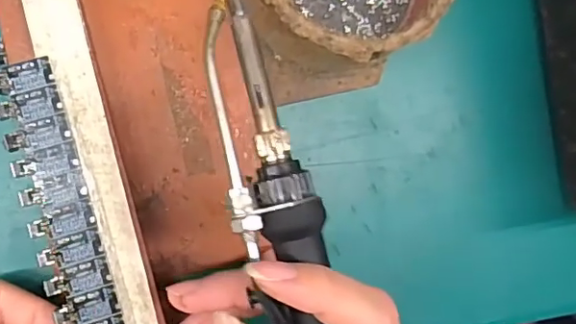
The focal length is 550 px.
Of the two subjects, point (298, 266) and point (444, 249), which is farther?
point (444, 249)

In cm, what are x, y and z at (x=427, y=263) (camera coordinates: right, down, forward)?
(6.1, 4.6, 26.7)

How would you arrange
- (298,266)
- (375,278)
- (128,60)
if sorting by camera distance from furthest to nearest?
(375,278) → (128,60) → (298,266)

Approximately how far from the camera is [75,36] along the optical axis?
7.66 inches

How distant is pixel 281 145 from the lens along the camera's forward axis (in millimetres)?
188

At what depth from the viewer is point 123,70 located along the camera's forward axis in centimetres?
22.8

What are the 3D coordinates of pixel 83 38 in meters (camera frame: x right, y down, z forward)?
(-0.078, -0.047, 0.196)

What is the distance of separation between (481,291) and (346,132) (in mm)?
94

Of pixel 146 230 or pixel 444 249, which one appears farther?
pixel 444 249

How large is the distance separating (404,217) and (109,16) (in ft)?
0.532

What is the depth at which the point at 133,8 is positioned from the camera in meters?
0.230

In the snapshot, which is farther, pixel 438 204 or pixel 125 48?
pixel 438 204

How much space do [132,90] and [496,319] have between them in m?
0.193

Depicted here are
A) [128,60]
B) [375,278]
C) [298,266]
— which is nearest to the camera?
[298,266]

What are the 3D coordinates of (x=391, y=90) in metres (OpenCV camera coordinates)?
(0.046, -0.034, 0.266)

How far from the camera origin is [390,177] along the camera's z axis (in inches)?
10.48

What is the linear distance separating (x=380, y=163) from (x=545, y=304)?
10.1 cm

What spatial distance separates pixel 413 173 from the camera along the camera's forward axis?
269 millimetres

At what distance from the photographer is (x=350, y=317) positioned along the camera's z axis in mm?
171

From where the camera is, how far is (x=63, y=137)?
191 mm

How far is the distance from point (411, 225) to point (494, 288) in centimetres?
4.7

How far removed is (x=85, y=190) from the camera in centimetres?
19.3

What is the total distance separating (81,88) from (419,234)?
0.544 feet
